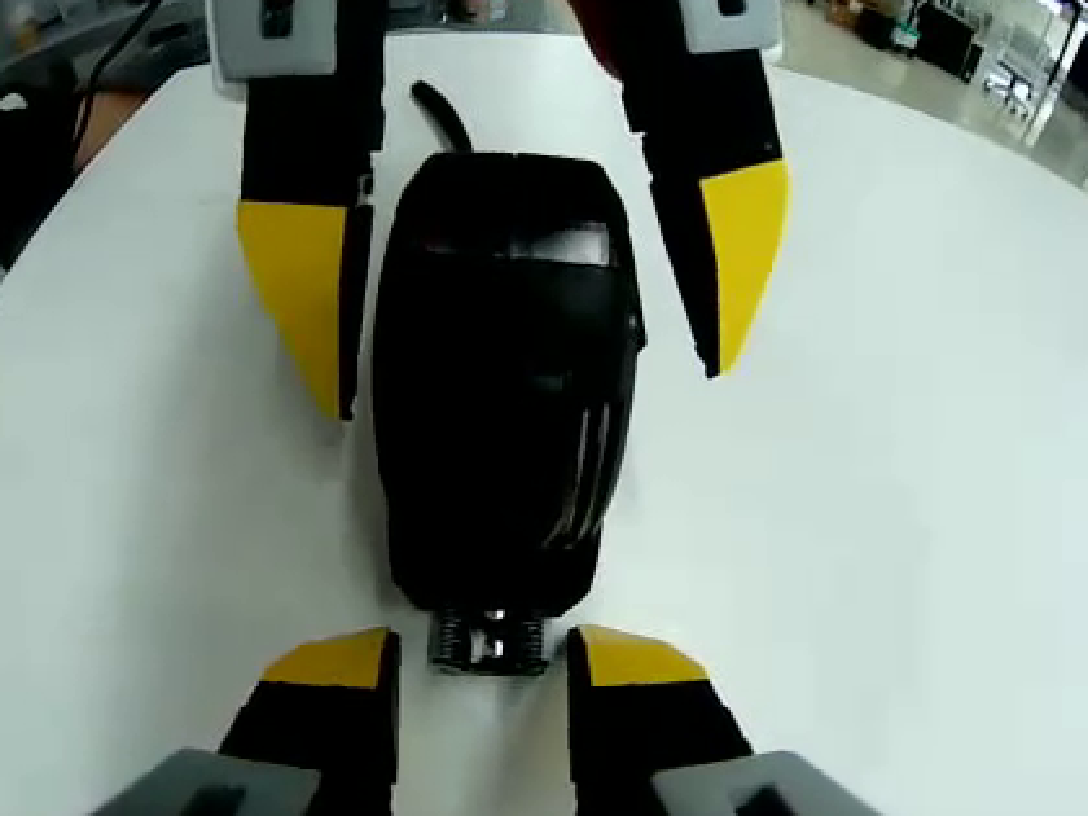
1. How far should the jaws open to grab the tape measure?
4.3 centimeters
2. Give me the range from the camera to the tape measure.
8.3 centimeters
